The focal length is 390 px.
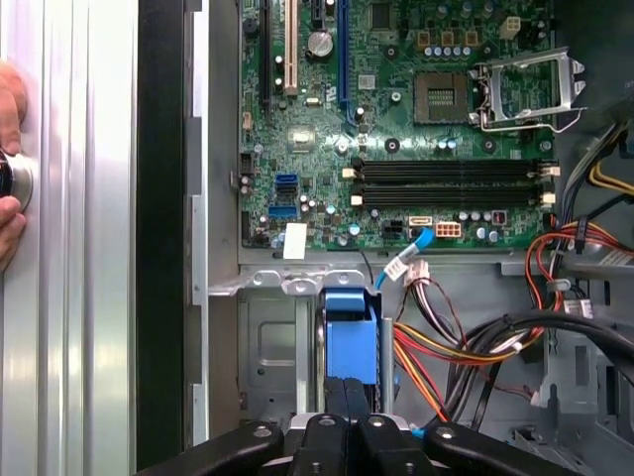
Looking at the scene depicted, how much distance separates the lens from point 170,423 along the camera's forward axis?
15.1 centimetres

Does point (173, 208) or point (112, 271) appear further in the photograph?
point (112, 271)

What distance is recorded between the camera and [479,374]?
31.1 cm

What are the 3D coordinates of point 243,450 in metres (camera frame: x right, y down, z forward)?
(-0.018, 0.051, 0.095)

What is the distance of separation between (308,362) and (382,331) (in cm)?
3.6

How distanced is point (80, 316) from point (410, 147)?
1.014ft

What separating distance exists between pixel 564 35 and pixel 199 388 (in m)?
0.353

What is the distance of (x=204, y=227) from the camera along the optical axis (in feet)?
0.523

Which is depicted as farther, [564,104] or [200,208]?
[564,104]

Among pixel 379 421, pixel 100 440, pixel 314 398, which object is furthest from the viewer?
pixel 100 440

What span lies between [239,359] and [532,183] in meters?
0.269

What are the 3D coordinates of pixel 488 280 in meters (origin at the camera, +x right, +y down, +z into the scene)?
(0.137, 0.030, 0.312)

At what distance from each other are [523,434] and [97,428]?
13.82 inches

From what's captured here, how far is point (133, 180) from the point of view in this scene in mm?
336

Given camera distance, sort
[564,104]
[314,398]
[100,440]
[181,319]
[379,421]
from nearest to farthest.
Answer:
[379,421]
[181,319]
[314,398]
[564,104]
[100,440]

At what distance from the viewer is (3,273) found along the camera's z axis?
33.2 cm

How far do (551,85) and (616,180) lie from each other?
0.309 ft

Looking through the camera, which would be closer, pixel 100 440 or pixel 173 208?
pixel 173 208

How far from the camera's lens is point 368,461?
98 millimetres

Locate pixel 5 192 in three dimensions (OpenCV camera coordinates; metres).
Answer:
(-0.253, -0.041, 0.314)

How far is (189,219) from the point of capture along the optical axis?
6.22 inches

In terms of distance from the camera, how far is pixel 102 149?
13.20 inches

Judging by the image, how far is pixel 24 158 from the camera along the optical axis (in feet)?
1.102
